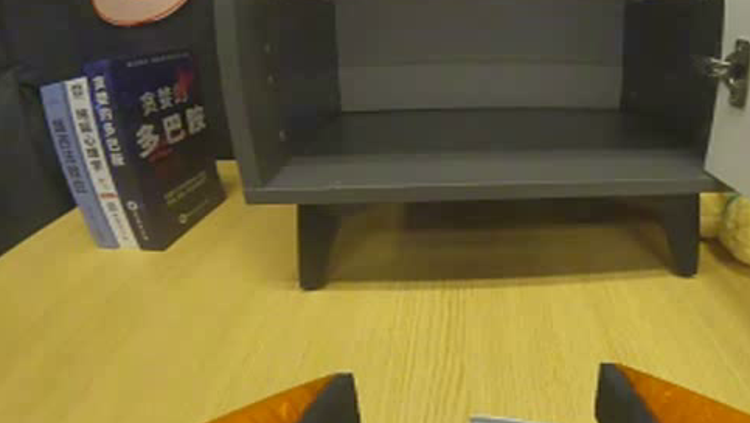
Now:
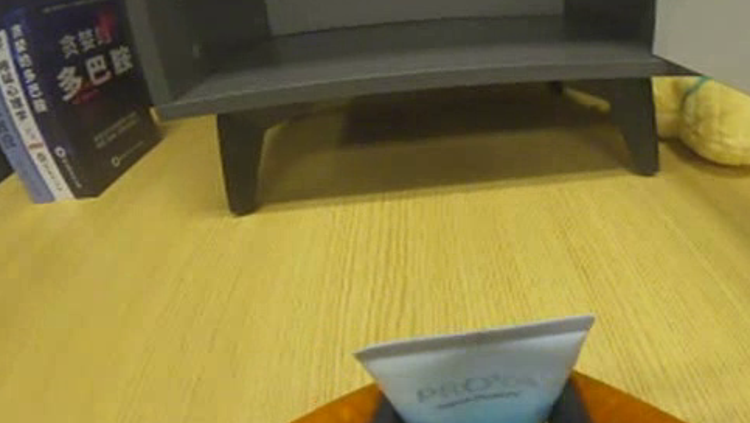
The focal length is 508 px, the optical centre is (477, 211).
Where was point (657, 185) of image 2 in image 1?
[694, 286]
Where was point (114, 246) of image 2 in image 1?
[182, 304]
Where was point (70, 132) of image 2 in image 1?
[143, 188]
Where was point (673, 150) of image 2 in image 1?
[712, 251]
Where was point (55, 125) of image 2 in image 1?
[129, 179]
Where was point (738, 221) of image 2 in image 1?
out of view
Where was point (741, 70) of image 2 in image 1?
out of view
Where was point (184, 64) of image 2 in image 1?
[269, 148]
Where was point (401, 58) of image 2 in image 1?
[471, 157]
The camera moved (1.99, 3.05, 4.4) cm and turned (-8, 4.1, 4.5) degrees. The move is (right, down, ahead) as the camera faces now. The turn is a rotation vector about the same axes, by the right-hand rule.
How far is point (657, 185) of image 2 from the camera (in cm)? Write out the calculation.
In image 1: (694, 286)
Lens distortion: too large to triangulate
Depth by eye ≈ 44.0 cm
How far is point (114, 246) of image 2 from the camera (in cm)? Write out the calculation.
In image 1: (182, 304)
Lens distortion: too large to triangulate
Depth by eye ≈ 38.4 cm
